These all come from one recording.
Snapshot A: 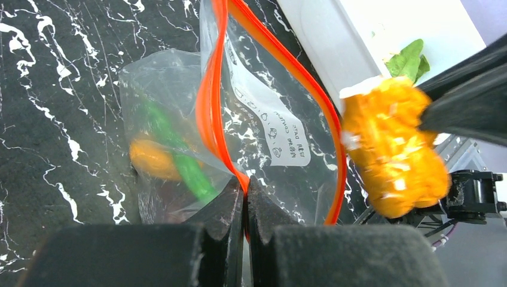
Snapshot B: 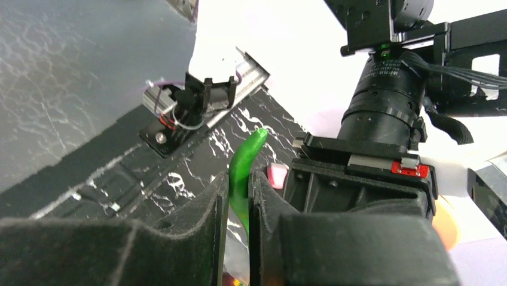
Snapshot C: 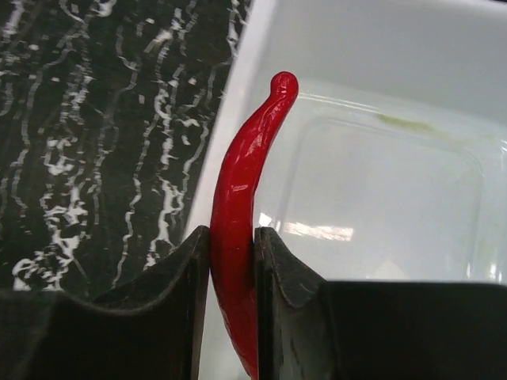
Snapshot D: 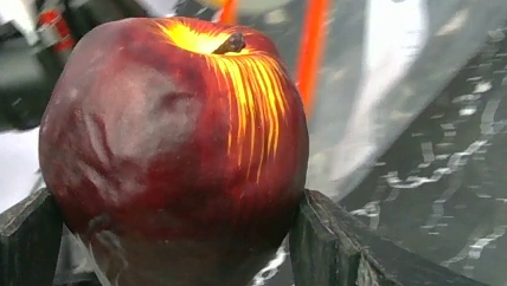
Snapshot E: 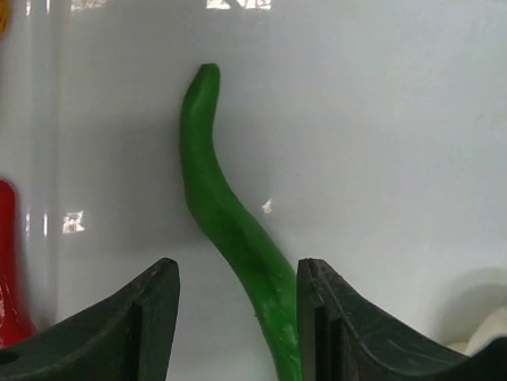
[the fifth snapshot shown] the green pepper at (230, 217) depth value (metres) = 0.168
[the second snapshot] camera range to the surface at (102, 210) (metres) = 0.384
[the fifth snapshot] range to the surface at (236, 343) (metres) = 0.200
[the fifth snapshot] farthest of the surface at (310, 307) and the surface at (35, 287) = surface at (35, 287)
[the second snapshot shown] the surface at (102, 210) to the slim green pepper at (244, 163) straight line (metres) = 0.343
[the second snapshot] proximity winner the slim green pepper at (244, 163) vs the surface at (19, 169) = slim green pepper at (244, 163)
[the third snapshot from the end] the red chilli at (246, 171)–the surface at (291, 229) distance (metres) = 0.230
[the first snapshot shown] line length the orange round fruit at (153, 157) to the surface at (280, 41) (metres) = 0.331
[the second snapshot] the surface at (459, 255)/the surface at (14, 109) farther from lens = surface at (459, 255)
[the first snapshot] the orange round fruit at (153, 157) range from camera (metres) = 0.339
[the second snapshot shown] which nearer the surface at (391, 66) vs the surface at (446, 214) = surface at (391, 66)
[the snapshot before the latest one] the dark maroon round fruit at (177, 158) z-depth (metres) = 0.110
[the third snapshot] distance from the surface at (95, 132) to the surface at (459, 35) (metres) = 0.347
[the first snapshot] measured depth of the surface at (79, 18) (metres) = 0.368
